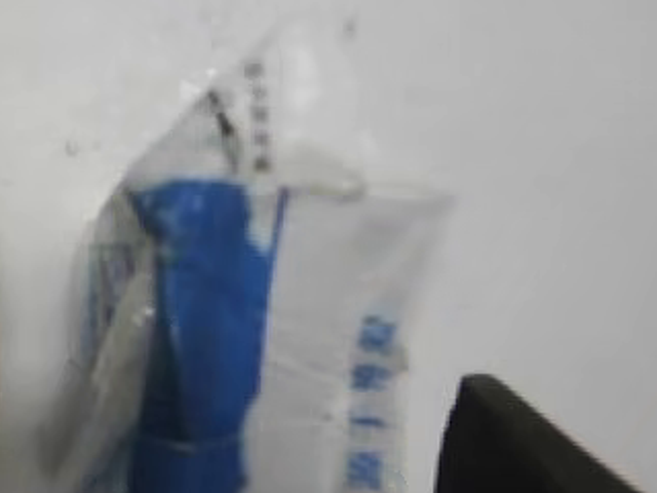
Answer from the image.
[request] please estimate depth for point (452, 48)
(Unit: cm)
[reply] Approximately 20.2 centimeters.
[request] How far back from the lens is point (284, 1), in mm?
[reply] About 196 millimeters.
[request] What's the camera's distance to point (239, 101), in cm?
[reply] 19.2 centimeters.
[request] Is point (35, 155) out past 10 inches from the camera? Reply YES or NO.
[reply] NO
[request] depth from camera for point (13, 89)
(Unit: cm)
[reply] About 18.3 centimeters from the camera.
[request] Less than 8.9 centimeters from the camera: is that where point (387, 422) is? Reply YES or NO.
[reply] NO
